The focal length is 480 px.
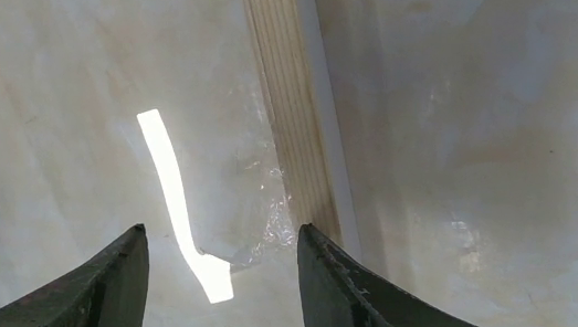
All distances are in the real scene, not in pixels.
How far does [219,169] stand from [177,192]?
29mm

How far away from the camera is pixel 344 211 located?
16.4 centimetres

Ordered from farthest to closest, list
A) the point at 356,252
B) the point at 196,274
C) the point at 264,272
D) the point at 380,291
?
the point at 196,274
the point at 264,272
the point at 356,252
the point at 380,291

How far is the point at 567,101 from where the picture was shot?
0.413 ft

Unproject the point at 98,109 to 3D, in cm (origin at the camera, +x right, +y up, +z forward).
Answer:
(-8.7, 2.4, 20.9)

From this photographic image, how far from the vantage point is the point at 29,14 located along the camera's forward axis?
207 mm

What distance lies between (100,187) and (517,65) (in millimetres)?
188

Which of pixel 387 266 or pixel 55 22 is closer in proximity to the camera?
pixel 387 266

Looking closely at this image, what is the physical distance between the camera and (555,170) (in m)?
0.133

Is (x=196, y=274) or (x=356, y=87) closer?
(x=356, y=87)

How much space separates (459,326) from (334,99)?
3.53 inches

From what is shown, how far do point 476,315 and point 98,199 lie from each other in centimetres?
17.7

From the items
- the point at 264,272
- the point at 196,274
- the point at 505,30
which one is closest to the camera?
the point at 505,30

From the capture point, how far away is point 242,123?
17.4 centimetres

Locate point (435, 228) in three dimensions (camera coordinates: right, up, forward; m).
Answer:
(0.046, -0.020, 0.155)

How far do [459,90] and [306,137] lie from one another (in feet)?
0.155

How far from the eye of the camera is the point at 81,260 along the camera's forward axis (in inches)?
10.50

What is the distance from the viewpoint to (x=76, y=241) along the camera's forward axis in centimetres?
26.2

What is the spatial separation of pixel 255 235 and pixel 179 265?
5.4 centimetres

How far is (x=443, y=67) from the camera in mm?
136

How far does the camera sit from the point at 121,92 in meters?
0.198

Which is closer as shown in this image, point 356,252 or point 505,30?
point 505,30

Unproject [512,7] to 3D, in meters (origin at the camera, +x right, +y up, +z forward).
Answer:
(0.054, 0.038, 0.123)
